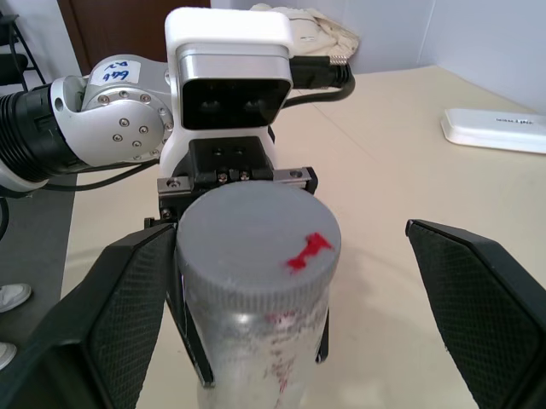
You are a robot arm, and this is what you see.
measured depth of the spot at pixel (150, 100):
20.2 cm.
the spot at pixel (221, 34) camera distance:
11.2 cm.
camera range to the spot at pixel (494, 289):
6.5 cm.
